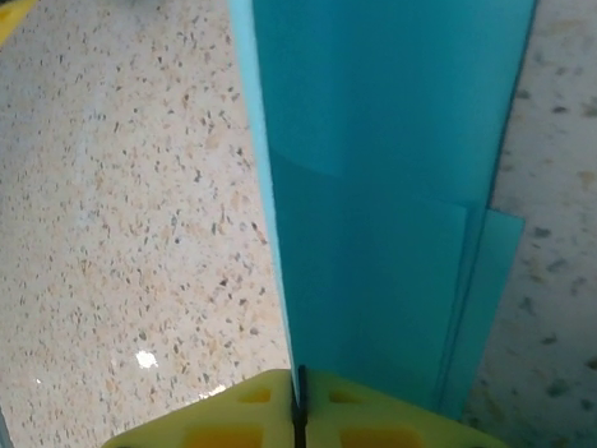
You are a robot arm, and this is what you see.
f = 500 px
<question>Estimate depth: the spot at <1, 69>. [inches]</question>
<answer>11.8 inches</answer>
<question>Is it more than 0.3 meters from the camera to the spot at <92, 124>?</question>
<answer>no</answer>
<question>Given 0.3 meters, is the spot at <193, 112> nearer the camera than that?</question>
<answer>yes</answer>
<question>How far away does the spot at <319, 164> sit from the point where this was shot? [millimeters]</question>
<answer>98 millimeters</answer>
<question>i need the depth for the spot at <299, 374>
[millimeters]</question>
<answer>86 millimeters</answer>
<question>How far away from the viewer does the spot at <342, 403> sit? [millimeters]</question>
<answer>76 millimeters</answer>
